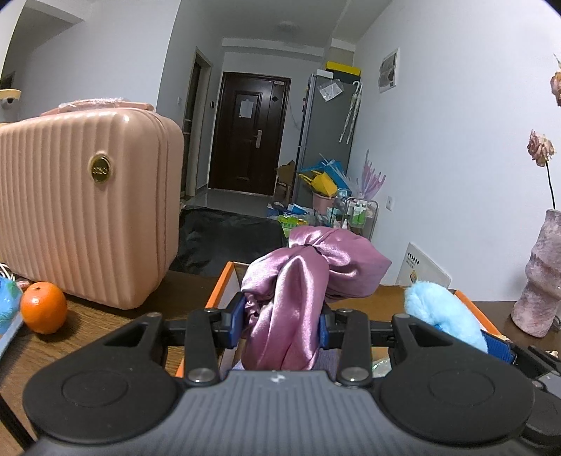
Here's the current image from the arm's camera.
- closer: the spot at pixel column 334, row 49 or the spot at pixel column 278, row 114: spot at pixel column 334, row 49
- nearest to cam (the spot at pixel column 272, row 147|the spot at pixel column 248, row 261): spot at pixel column 248, row 261
- depth order the spot at pixel column 463, row 211 vs the spot at pixel column 310, row 145 - farther: spot at pixel column 310, row 145
- the spot at pixel column 317, row 244 z-depth (m): 0.16
- the spot at pixel column 278, row 114 → the spot at pixel column 317, row 244 length (m): 4.52
